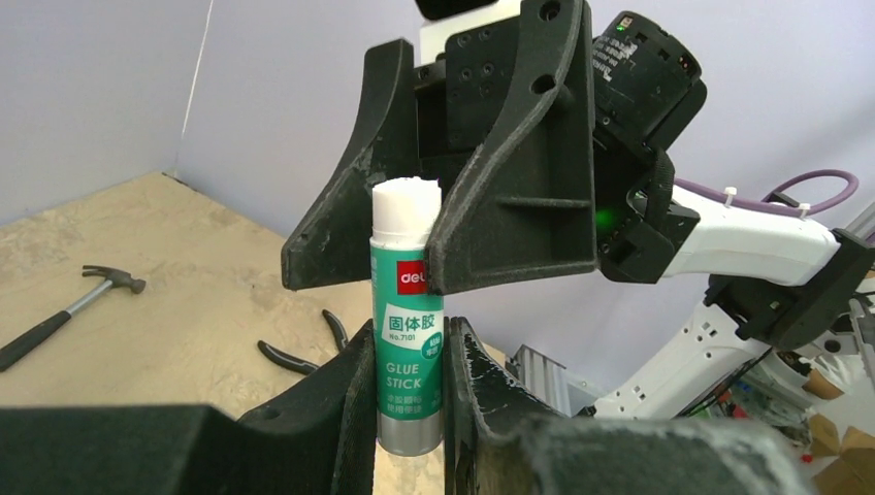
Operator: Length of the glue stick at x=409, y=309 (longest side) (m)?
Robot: 0.076 m
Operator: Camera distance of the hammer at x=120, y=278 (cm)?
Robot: 53.9 cm
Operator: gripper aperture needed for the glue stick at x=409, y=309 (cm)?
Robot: 1.8 cm
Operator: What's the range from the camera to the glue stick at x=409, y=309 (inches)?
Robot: 4.5 in
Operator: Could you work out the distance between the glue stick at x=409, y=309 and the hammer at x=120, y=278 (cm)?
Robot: 57.7 cm
